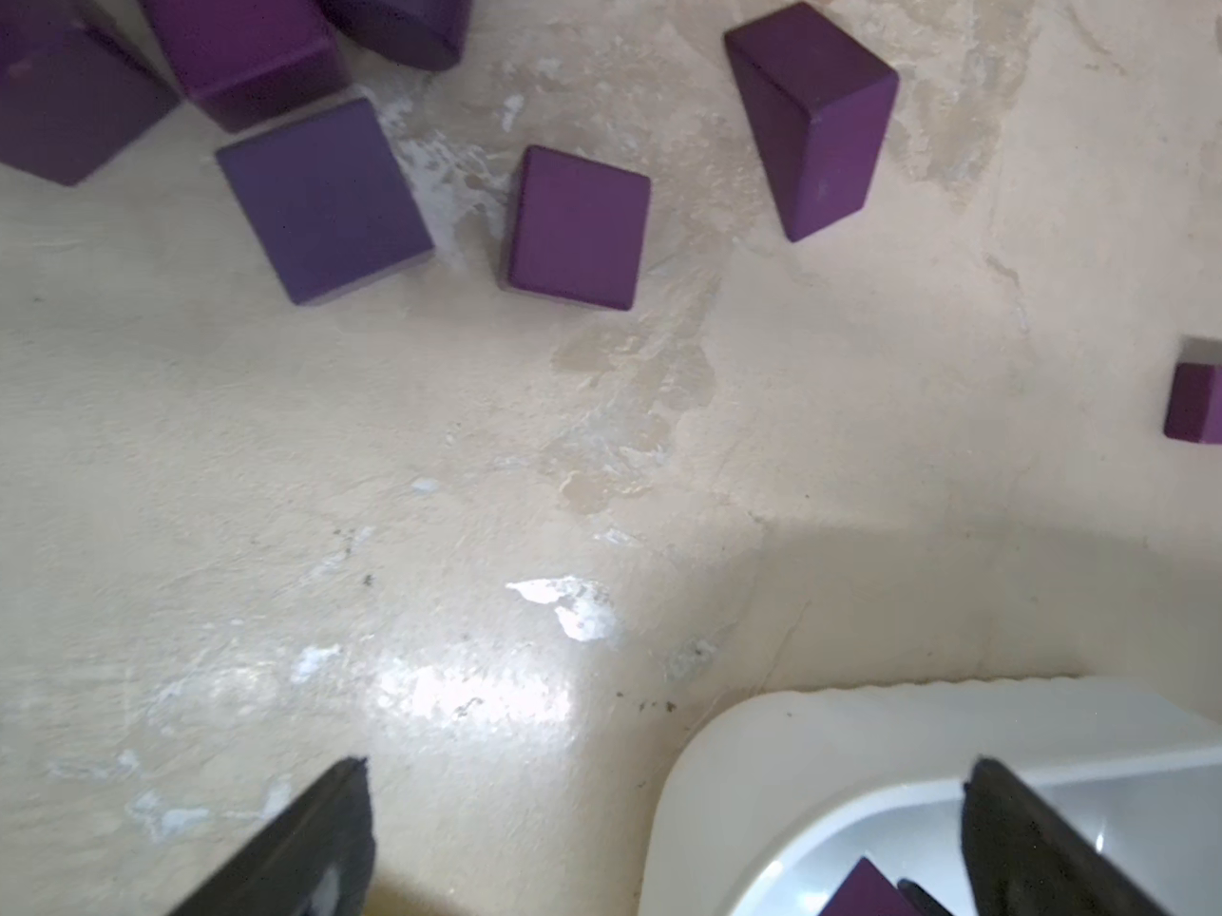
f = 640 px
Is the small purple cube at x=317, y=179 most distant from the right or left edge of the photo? Right
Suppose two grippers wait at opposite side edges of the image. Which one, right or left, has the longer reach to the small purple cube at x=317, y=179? Right
